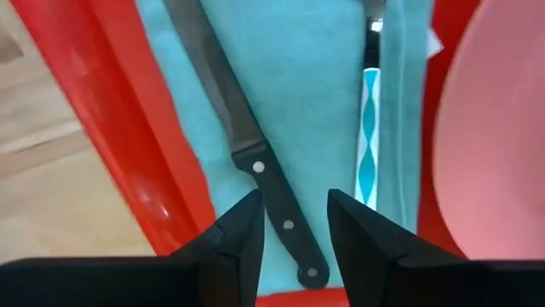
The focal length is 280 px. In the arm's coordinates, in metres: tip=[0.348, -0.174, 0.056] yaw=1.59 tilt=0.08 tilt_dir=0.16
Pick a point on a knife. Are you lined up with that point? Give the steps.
Knife: at (252, 153)
Where the gripper would land: (291, 149)
Error right in the picture ≈ -0.022 m
Error up in the picture ≈ 0.002 m
Picture right, in the arm's axes = (cos(yaw), sin(yaw)) = (cos(1.59), sin(1.59)) = (-0.019, 1.000)
Picture up, in the arm's axes = (-sin(yaw), cos(yaw)) = (-1.000, -0.019)
Move = error right × picture right + error up × picture up = -0.022 × (-0.019, 1.000) + 0.002 × (-1.000, -0.019) = (-0.002, -0.022) m
Target = tip + move = (0.348, -0.174) + (-0.002, -0.022) = (0.346, -0.196) m
Length of the move = √((-0.002)² + (-0.022)²) = 0.022 m
Lined up (within 0.02 m)? 0.022 ≥ 0.02, so no
